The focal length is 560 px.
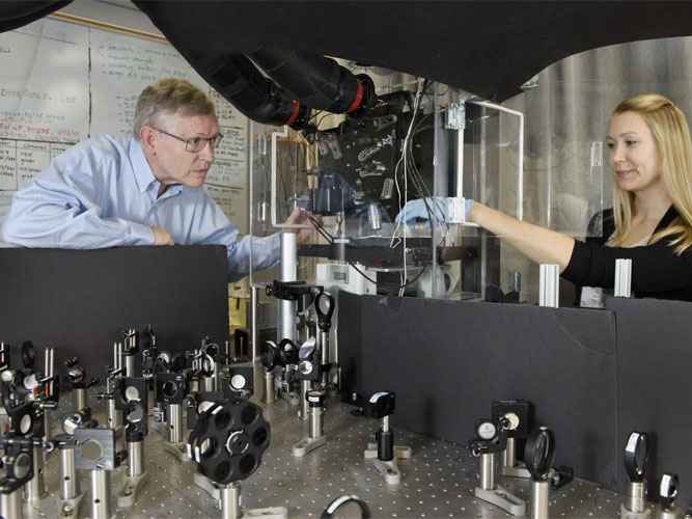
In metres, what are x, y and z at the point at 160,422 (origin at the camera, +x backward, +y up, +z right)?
(-1.30, -0.38, -0.43)

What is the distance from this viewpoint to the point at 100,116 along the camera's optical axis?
2.63 metres

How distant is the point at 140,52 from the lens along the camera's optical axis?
2.75 meters

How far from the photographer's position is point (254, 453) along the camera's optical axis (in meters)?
0.92

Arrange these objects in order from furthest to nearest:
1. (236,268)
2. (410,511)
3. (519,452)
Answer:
(236,268), (519,452), (410,511)

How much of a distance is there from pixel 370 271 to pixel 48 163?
69.4 inches

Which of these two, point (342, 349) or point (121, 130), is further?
point (121, 130)

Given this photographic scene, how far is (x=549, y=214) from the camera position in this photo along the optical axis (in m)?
1.67

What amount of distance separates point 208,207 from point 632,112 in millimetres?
1545

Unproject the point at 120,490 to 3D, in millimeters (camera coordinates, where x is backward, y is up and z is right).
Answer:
(-1005, -416, -406)

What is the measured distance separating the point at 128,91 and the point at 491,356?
2286mm

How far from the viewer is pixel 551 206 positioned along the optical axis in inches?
65.8

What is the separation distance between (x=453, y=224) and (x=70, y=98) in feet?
6.56

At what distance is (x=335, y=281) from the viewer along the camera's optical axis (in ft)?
5.33

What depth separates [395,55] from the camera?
1.17m

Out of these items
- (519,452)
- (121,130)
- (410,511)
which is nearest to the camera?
(410,511)

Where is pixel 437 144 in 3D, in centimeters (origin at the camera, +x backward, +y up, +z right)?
(-139, 28, 22)

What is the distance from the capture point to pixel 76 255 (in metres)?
1.62

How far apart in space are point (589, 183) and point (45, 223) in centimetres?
165

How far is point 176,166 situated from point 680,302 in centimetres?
171

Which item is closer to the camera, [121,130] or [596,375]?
[596,375]

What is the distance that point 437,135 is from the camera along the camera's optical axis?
1.39m

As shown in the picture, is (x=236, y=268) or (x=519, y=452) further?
(x=236, y=268)
